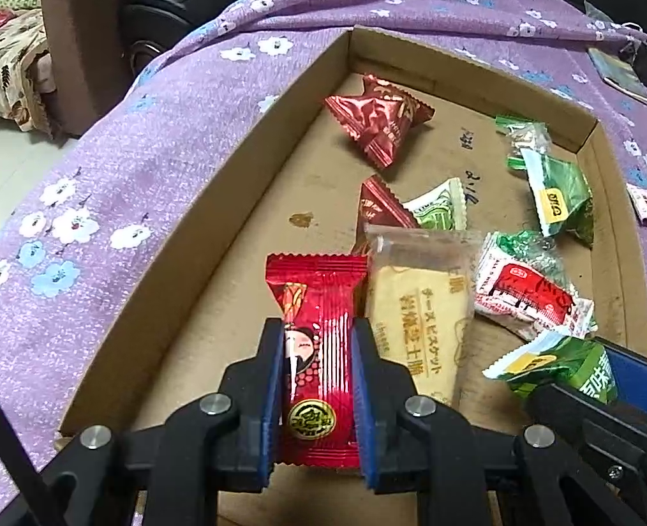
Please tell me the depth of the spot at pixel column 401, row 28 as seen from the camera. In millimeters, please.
about 327 millimeters
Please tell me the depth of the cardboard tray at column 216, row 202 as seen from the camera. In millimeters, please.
about 163 millimeters
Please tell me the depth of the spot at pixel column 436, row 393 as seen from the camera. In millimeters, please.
about 126 millimeters
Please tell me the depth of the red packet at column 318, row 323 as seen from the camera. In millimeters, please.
about 115 millimeters
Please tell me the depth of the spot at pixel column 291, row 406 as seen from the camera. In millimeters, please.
about 106 millimeters
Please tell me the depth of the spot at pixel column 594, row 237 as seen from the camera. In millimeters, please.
about 200 millimeters
